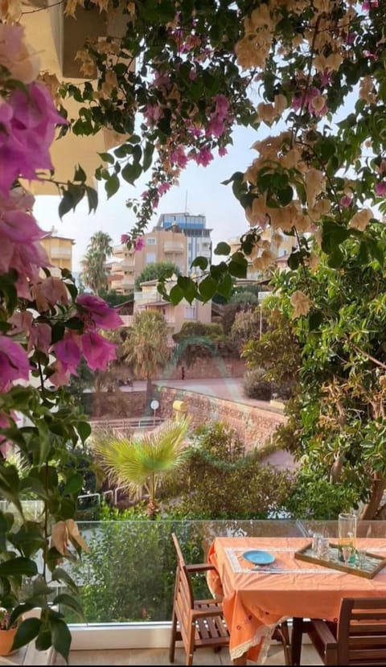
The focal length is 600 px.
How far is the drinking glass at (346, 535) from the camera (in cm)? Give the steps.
Edges: (347, 513), (347, 563)
True span ≈ 26.9 cm
Span in the image = 563 − 513 = 50 px
Distance from the camera = focal length × true span / span in the image = 600 × 26.9 / 50 = 322.8 cm
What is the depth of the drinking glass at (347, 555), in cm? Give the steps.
Edges: (347, 544), (347, 564)
True span ≈ 10.7 cm
Span in the image = 564 − 544 = 20 px
Distance from the camera = focal length × true span / span in the image = 600 × 10.7 / 20 = 321.0 cm
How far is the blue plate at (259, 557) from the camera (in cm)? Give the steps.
Edges: (243, 556), (275, 559)
True span ≈ 17.0 cm
Span in the image = √((275 − 243)² + (559 − 556)²) = 32 px
Distance from the camera = focal length × true span / span in the image = 600 × 17.0 / 32 = 318.8 cm
